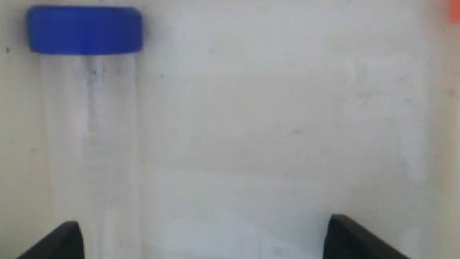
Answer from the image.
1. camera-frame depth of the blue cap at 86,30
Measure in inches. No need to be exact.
4 in.
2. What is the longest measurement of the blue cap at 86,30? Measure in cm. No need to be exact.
3 cm.
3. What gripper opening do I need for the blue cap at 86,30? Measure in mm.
13 mm.
